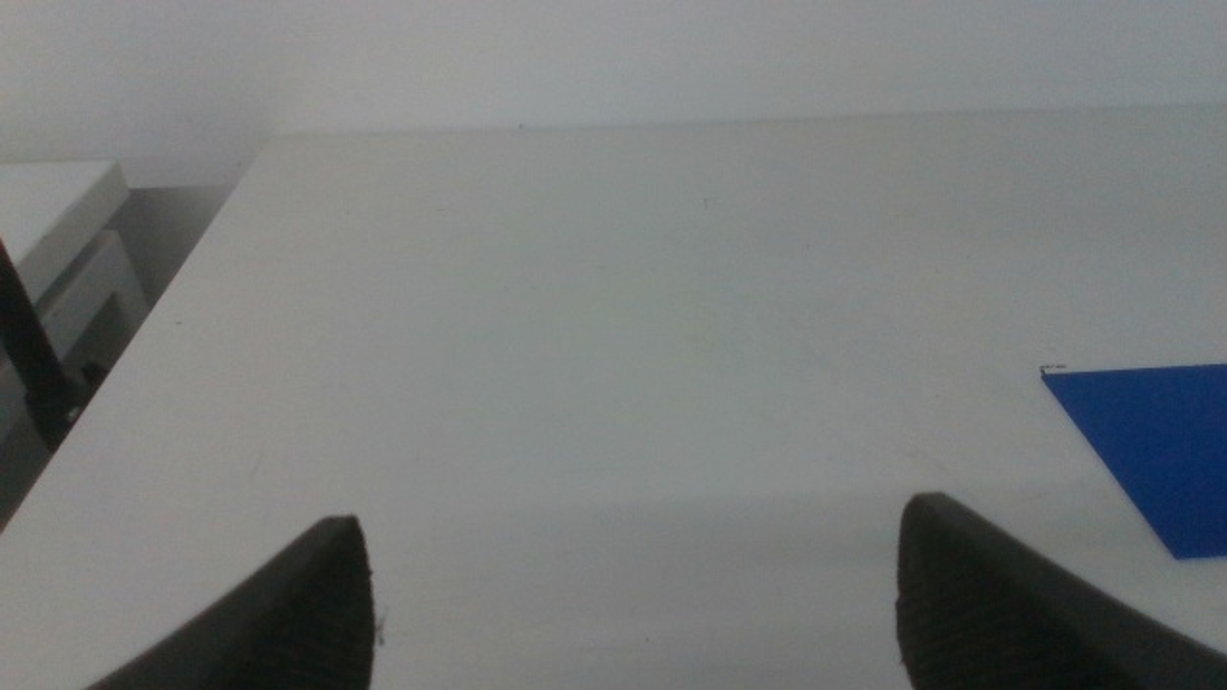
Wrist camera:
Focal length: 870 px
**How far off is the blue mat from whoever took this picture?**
33.5cm

